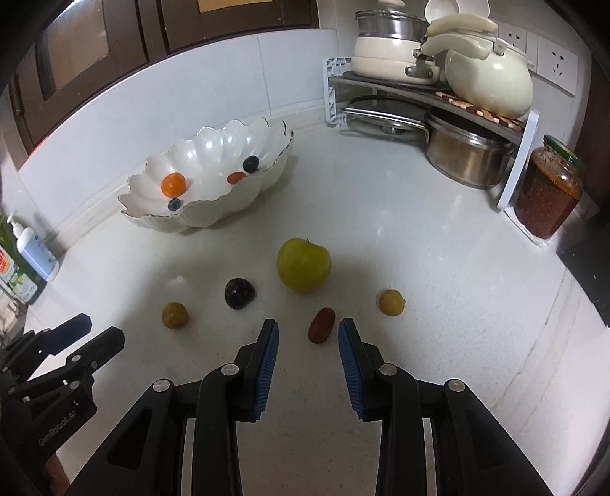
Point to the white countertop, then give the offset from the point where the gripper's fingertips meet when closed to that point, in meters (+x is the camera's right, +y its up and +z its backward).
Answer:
[419, 267], offset (0.115, 0.031, -0.097)

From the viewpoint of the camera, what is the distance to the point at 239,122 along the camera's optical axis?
0.382 m

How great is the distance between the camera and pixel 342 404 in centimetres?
15.6

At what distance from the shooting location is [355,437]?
138 mm

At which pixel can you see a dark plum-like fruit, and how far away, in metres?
(239, 293), 0.204 metres

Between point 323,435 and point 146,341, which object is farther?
point 146,341

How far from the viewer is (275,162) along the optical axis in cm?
25.4

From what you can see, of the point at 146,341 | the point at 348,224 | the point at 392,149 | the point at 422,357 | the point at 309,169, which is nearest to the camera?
the point at 422,357

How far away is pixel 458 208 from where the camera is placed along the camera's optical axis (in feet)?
0.917

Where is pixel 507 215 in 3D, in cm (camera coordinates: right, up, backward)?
(31.1, 7.4, -26.4)

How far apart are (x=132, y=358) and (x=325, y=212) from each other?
0.946 feet

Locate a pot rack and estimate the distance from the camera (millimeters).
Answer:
[431, 95], 256 millimeters

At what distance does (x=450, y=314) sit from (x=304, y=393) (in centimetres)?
15.0

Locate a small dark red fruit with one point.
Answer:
(321, 325)

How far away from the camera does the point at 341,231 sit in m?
0.268

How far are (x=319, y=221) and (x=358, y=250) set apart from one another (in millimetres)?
64

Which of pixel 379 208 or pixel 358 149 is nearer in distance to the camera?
pixel 379 208

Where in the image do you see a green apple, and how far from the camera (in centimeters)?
(303, 264), 19.2 centimeters

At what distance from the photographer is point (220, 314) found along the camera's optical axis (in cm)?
21.4

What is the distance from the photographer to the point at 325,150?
0.404 metres

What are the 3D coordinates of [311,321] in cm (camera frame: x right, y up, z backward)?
(0.3, -5.2, -20.4)

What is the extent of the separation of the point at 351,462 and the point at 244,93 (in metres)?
0.581
